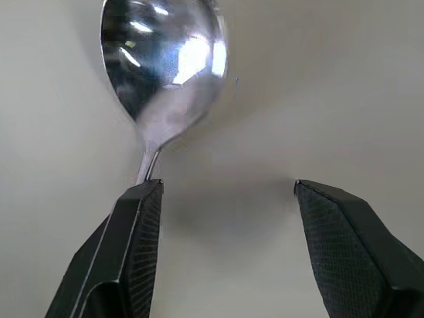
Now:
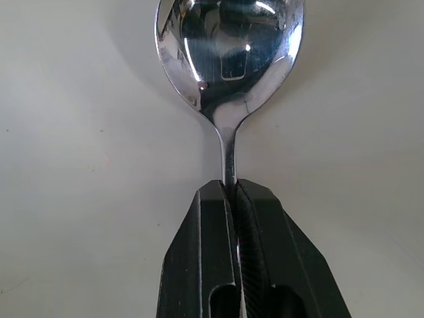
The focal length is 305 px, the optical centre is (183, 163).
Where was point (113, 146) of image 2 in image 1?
out of view
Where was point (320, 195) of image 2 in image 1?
[182, 210]
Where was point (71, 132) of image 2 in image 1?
out of view
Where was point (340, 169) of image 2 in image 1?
[201, 184]
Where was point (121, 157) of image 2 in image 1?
out of view
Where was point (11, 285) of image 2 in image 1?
out of view
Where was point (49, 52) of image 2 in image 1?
out of view
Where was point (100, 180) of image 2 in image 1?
out of view
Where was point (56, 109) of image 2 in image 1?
out of view
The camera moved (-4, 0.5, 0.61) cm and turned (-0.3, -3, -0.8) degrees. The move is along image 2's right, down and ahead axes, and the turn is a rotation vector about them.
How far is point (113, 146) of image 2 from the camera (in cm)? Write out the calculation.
Match in image 1: out of view, so can't triangulate
Depth ≈ 10.8 cm
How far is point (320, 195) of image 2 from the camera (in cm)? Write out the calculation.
Match in image 1: (182, 210)
Lens distortion: small
With the camera's turn undone = (182, 210) rotated by (0.3, 3, 0.8) degrees = (197, 209)
Shift in x = 197 − 320 = -123 px
Pixels from centre = 197 − 183 = 14 px
Depth = (focal length × move right − pixels from centre × move ahead) ÷ shift = (305 × (-4) − 14 × 0.61) ÷ (-123) = (-1220 − 8.54) ÷ (-123) = -1228.54 ÷ (-123) = 10.0 cm
